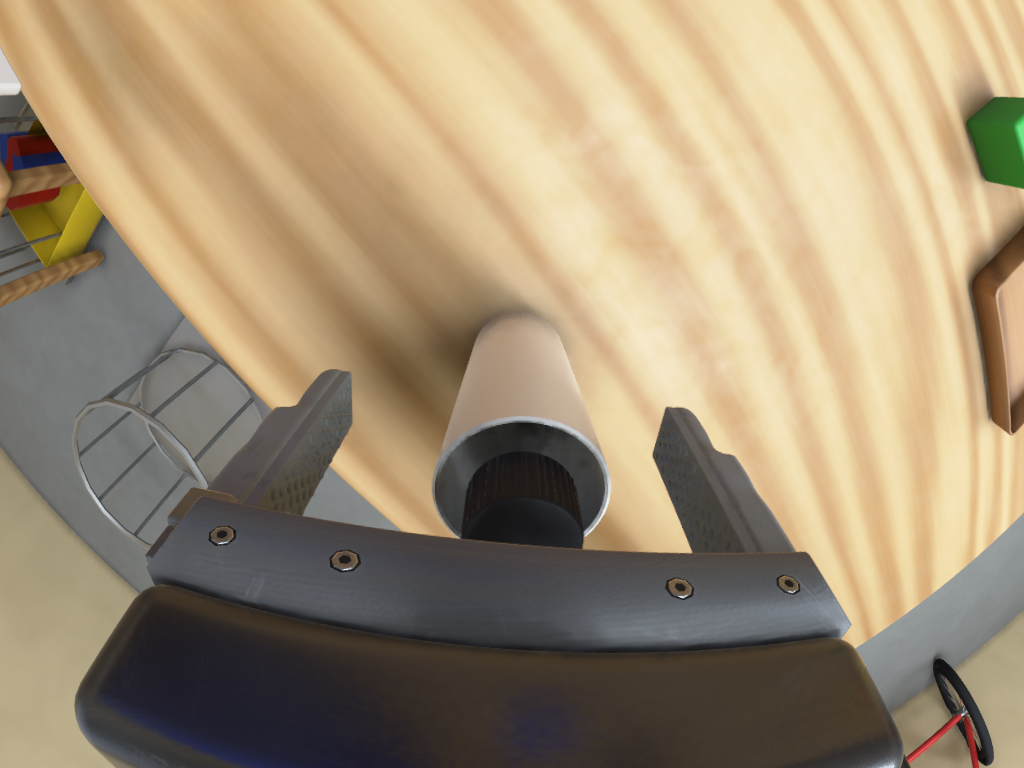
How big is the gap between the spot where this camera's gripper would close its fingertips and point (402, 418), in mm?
151

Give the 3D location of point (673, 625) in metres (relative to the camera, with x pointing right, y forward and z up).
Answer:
(0.023, 0.062, -0.034)

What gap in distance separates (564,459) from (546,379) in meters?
0.048

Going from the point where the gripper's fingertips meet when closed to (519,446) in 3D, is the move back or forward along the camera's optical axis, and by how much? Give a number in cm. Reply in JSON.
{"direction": "forward", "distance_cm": 7.5}

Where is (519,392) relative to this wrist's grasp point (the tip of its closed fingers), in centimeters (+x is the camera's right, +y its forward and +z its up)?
(0.4, 0.4, 0.8)

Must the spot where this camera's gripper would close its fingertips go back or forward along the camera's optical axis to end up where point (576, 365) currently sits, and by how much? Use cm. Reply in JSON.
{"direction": "forward", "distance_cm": 12.1}

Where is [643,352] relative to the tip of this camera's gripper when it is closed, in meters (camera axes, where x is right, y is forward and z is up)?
(0.077, 0.117, 0.029)

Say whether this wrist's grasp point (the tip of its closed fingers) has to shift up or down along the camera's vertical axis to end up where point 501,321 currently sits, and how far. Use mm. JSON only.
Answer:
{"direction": "up", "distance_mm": 43}

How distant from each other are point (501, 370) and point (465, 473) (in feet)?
0.149

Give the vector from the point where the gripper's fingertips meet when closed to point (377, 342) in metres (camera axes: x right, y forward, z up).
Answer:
(-0.076, 0.115, 0.034)

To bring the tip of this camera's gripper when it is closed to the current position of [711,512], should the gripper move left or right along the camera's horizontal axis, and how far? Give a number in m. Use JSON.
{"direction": "right", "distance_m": 0.052}

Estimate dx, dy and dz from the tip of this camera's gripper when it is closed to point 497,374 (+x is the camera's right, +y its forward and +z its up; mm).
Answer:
(-4, 23, 14)

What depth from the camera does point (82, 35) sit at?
18.3 centimetres

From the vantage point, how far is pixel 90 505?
4.301 feet

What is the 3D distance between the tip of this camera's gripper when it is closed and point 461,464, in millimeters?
47

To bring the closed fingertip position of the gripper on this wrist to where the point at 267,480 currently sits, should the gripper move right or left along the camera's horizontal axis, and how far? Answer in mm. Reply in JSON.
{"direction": "left", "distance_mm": 53}

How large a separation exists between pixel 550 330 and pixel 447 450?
4.68 inches

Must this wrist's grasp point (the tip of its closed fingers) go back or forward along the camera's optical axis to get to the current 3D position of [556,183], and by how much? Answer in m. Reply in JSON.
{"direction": "forward", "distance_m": 0.078}

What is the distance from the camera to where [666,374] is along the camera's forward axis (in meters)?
0.286

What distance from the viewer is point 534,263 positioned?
26.0 centimetres
